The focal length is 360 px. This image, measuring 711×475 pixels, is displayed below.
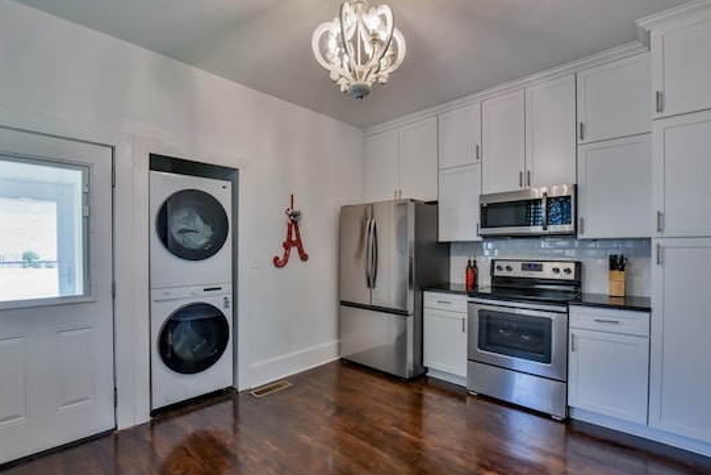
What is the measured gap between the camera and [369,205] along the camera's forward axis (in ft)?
12.9

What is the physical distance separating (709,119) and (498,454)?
248 centimetres

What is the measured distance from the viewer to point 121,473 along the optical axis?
1997 millimetres

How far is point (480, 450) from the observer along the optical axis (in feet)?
7.83

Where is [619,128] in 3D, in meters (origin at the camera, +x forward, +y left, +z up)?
(2.99, -2.01, 0.83)

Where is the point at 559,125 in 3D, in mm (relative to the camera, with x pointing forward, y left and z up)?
(3259, -1707, 934)

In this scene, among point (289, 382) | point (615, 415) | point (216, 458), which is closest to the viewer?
point (216, 458)

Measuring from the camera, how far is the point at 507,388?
10.2 feet

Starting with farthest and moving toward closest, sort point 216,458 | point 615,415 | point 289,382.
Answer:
point 289,382 → point 615,415 → point 216,458

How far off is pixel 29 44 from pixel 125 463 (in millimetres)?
2681

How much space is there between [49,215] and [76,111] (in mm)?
724

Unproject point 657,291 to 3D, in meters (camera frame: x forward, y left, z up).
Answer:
(2.56, -2.00, -0.37)

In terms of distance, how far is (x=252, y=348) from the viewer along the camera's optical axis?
3369 millimetres

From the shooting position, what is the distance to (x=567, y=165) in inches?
127

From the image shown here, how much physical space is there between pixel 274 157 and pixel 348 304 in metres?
1.79

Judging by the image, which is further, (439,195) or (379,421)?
(439,195)

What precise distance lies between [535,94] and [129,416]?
423cm

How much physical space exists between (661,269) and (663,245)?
157mm

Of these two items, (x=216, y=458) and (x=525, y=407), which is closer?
(x=216, y=458)

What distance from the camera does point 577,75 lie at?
317 centimetres

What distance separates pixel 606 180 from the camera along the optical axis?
3.03 m

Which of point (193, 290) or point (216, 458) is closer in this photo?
point (216, 458)

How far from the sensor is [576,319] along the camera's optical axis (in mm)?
2857
